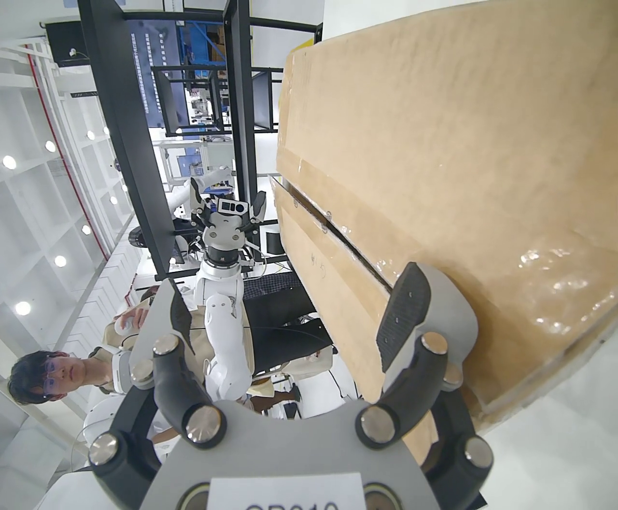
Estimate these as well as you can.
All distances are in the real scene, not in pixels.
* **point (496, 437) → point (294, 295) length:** 79.6 cm.
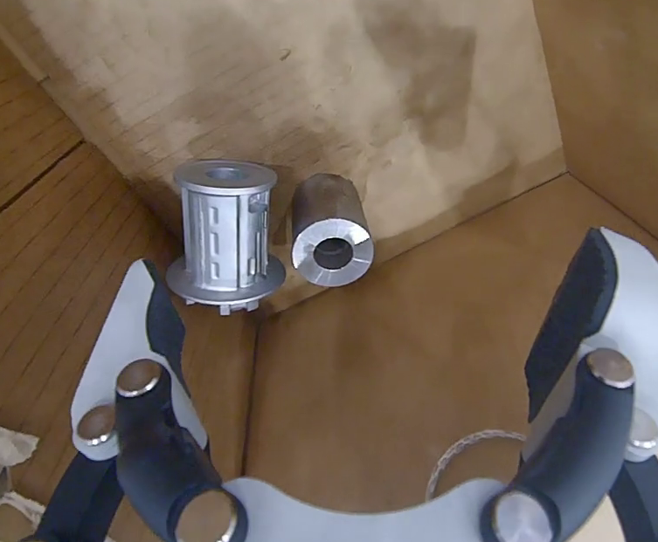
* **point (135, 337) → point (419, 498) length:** 12.3 cm.
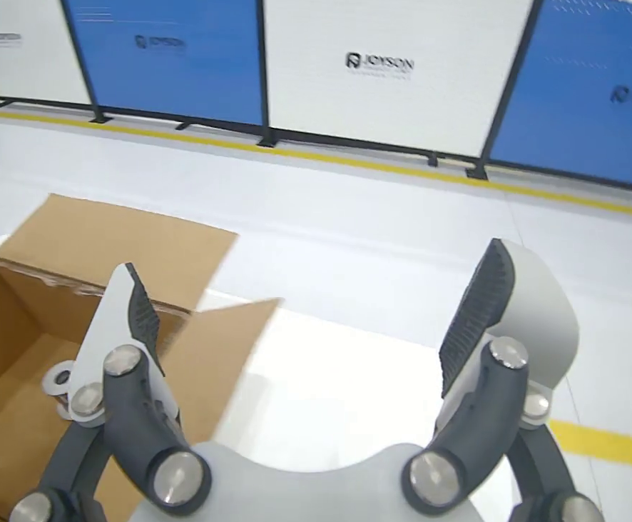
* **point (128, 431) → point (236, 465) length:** 2.2 cm.
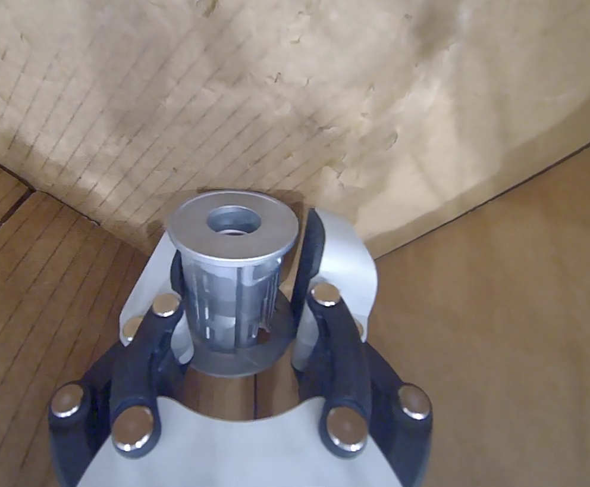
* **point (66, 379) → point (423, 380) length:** 13.1 cm.
